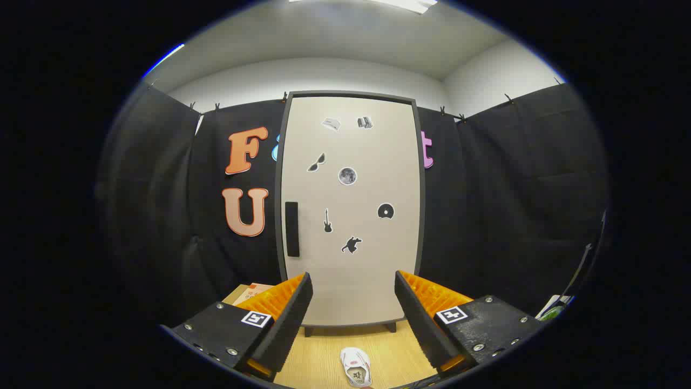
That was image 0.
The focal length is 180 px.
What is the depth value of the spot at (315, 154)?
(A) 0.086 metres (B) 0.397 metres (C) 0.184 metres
B
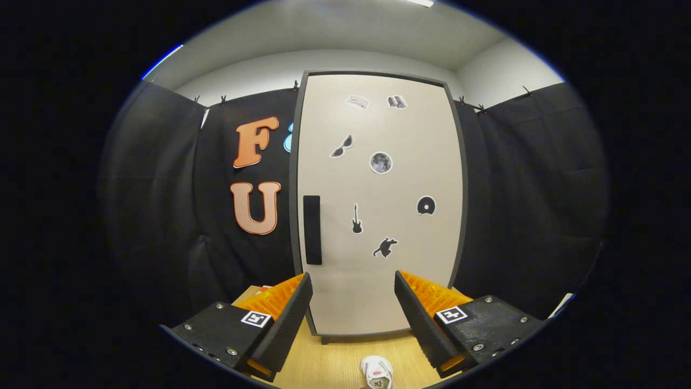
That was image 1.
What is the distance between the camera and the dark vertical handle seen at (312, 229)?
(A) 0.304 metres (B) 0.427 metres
A
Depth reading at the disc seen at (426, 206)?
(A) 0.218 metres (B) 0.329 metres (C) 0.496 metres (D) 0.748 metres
B
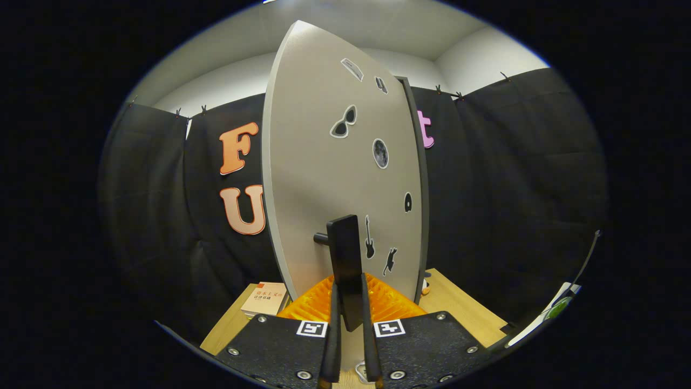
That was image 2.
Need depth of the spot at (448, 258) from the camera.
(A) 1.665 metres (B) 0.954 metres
B
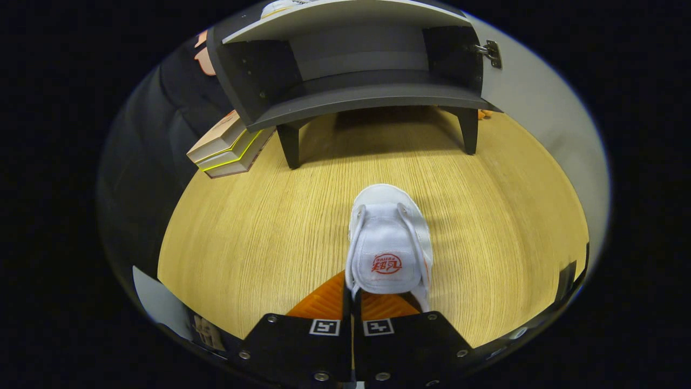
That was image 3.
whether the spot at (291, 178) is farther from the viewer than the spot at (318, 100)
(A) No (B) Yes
B
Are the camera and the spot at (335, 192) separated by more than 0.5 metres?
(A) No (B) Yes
A
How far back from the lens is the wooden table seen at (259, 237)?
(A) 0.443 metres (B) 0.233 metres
B
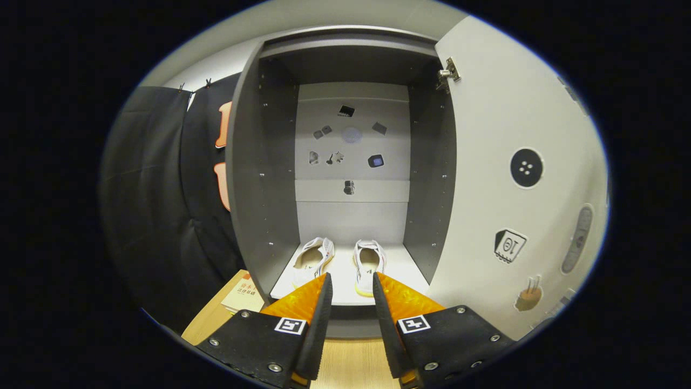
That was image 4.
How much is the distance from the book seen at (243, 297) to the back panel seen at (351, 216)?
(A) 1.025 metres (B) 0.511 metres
B
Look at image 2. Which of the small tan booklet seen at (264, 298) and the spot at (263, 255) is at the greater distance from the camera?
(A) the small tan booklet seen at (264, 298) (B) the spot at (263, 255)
B
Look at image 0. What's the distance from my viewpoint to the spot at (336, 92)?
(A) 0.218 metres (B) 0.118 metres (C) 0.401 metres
C
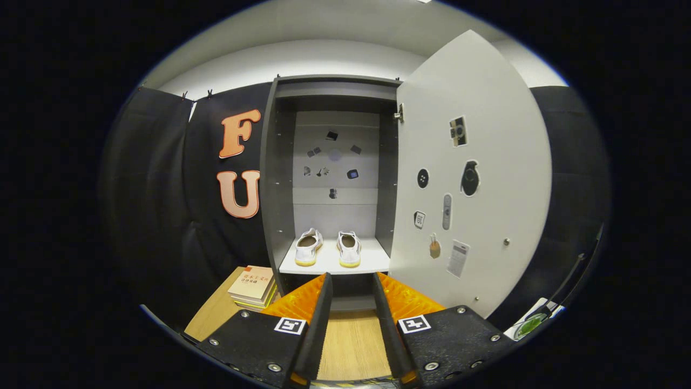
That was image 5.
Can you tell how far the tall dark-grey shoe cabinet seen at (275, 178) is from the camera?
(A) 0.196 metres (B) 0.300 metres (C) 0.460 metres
C
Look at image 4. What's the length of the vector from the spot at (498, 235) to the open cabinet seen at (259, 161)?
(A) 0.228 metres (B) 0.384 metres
B
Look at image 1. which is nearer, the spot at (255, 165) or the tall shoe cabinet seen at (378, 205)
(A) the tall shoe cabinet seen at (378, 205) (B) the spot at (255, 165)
A
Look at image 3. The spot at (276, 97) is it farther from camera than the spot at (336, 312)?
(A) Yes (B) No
A
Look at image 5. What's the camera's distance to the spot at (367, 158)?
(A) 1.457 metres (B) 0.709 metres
B
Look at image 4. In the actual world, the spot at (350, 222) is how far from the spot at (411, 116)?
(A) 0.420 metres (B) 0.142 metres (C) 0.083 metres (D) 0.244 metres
A
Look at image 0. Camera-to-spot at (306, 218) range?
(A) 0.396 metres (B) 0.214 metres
A
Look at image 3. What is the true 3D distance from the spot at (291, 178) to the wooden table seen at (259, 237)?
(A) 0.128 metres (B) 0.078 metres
A
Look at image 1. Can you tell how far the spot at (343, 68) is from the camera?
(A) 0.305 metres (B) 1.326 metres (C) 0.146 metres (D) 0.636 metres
A
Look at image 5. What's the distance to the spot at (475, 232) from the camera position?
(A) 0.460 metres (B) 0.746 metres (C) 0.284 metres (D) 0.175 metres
D
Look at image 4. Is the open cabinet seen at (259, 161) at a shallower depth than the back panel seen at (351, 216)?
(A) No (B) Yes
B
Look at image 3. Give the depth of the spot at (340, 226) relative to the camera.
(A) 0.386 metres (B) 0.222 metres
B
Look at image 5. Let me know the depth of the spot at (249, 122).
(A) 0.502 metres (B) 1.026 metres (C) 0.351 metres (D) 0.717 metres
D
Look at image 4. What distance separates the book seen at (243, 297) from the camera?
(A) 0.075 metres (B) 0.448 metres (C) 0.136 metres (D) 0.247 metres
B
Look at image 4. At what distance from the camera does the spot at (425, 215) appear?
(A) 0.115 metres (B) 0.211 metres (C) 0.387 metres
C
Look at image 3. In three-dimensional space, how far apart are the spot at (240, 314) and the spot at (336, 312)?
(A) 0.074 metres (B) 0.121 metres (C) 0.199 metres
C
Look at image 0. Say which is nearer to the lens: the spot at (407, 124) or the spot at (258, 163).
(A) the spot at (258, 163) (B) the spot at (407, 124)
B
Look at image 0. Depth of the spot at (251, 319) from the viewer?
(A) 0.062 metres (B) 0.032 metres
A
